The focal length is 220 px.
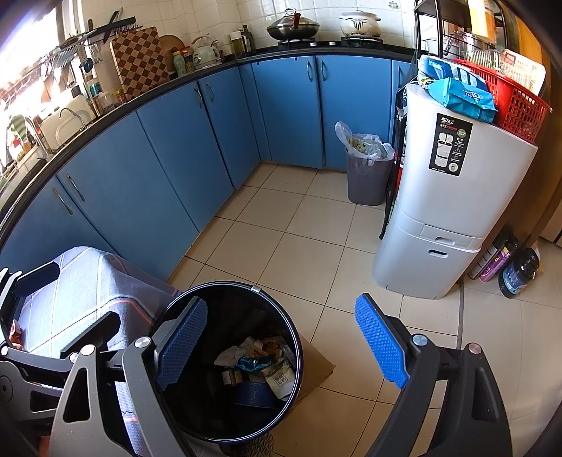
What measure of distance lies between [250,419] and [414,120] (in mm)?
712

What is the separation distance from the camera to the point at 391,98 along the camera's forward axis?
0.80m

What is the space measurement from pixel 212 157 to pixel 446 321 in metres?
1.33

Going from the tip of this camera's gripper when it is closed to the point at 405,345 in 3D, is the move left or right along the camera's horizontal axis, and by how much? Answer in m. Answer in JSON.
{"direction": "right", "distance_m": 0.047}

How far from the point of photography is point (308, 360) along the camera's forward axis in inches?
16.96

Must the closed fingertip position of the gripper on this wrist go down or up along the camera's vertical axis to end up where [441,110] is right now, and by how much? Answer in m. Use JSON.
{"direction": "up", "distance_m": 0.276}

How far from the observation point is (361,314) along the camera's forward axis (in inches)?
4.10

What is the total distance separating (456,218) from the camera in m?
0.42

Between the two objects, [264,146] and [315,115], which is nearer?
[315,115]

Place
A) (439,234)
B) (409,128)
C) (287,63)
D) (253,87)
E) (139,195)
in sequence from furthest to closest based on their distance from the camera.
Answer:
(253,87)
(287,63)
(139,195)
(439,234)
(409,128)

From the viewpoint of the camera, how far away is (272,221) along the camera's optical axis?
1119mm

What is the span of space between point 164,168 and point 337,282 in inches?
33.84

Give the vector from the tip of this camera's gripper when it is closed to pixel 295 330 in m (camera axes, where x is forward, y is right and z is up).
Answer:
(0.101, 0.016, -0.069)

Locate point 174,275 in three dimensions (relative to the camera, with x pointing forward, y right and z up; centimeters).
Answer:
(98.0, -53.7, -18.5)

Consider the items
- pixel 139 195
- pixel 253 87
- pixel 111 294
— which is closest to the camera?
pixel 111 294

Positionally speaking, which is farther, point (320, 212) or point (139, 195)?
point (320, 212)

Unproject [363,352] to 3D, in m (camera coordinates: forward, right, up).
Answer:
(0.642, 0.290, -0.400)

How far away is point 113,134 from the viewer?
513 millimetres

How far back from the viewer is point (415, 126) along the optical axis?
1.192ft

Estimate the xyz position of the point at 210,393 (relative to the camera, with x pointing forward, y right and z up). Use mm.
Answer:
(353, -150, -329)

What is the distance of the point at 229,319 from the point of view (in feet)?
1.25

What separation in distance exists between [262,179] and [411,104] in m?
1.11

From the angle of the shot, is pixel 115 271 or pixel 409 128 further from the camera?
pixel 409 128

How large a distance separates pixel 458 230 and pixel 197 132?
1.09m

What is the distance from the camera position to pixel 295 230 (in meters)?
1.06

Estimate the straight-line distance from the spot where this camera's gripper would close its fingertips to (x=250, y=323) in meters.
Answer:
0.32

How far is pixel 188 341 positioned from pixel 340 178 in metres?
1.33
